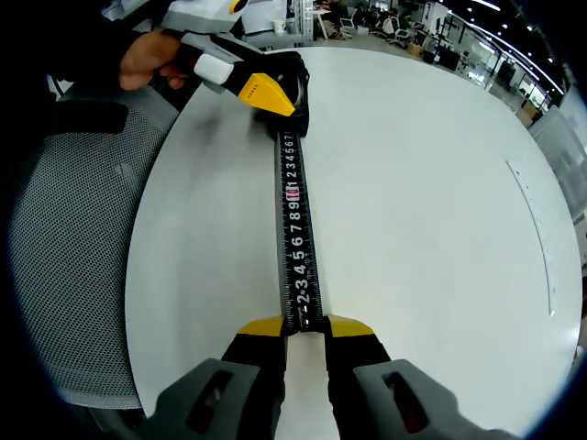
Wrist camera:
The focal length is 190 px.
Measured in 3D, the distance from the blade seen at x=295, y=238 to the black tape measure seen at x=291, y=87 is 13.7 cm.
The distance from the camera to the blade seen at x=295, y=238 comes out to 13.5 cm.
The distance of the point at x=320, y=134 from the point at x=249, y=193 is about 10.3 cm.
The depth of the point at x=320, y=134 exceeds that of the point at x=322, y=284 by 6.1 cm.
